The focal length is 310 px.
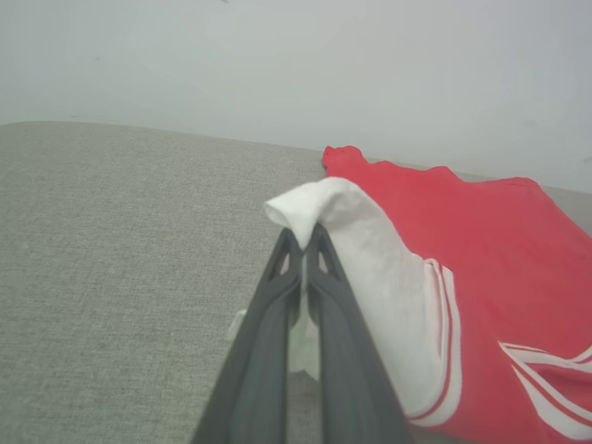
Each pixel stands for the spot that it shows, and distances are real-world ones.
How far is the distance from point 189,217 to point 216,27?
15.34 inches

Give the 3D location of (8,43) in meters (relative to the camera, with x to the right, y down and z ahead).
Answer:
(-0.475, -0.295, 0.493)

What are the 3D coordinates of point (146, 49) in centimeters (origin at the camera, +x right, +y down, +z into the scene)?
(-25.0, -28.9, 51.1)

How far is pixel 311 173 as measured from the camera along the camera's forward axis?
375 millimetres

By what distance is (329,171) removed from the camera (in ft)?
1.24

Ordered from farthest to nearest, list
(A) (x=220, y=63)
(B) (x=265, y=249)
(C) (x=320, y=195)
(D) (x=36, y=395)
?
(A) (x=220, y=63) > (B) (x=265, y=249) > (D) (x=36, y=395) > (C) (x=320, y=195)

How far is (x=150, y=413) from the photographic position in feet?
0.52

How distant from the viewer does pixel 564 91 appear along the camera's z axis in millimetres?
575

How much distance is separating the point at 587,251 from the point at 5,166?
61.2 cm

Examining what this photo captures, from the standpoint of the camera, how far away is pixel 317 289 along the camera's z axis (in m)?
0.08

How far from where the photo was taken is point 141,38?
501mm

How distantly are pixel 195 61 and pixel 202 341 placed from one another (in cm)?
49.8

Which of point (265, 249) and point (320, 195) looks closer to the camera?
point (320, 195)

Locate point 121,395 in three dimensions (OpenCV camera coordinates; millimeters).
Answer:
(-90, 89, 162)

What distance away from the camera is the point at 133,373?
0.17m

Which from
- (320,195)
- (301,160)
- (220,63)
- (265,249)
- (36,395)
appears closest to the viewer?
(320,195)

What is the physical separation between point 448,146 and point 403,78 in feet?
0.61

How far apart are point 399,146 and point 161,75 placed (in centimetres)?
47.3

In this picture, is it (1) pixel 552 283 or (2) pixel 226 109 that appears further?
(2) pixel 226 109

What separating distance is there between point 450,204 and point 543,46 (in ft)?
1.48

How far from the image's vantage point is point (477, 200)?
14.74 inches

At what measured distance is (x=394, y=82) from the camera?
55.6 centimetres
